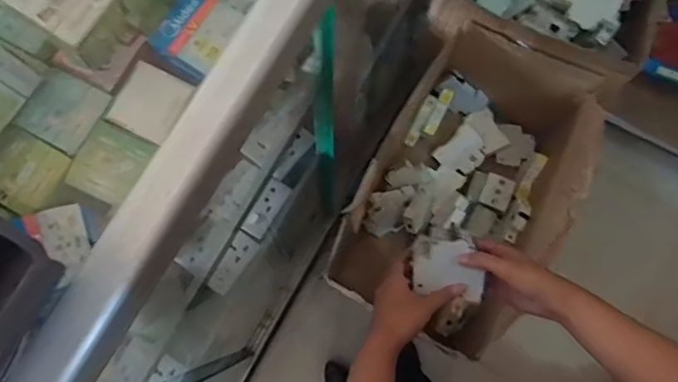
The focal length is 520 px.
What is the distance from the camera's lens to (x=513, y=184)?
2.815 feet

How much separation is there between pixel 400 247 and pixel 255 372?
27.74 inches

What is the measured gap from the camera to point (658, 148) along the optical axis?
4.678 feet

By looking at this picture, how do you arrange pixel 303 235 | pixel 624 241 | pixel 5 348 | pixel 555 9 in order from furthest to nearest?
1. pixel 624 241
2. pixel 303 235
3. pixel 555 9
4. pixel 5 348

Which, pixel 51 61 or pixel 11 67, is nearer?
pixel 11 67

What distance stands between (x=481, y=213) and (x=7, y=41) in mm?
684

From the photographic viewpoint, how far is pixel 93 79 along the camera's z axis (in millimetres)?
452

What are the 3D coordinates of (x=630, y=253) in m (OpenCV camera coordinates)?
(0.978, 0.211, 1.755)

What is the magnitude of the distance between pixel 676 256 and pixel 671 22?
76.9 cm

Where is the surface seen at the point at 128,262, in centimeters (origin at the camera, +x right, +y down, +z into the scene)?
(-11.7, 4.0, 29.1)

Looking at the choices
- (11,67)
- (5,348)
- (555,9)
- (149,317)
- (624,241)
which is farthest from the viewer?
(624,241)

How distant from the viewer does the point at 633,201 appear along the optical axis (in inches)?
63.41

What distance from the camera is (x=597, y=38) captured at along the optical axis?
0.829 meters

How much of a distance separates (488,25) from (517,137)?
9.19 inches

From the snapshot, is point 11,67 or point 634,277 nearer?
point 11,67

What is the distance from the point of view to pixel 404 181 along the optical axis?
887mm

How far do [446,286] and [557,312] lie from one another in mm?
115

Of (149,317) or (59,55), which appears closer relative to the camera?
(59,55)

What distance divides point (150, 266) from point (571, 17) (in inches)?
29.75

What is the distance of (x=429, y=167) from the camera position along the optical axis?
930mm

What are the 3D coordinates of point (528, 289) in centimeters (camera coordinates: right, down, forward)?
(19.4, 10.1, 53.8)

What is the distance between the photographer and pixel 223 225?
737mm

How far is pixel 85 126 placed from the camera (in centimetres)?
43.8
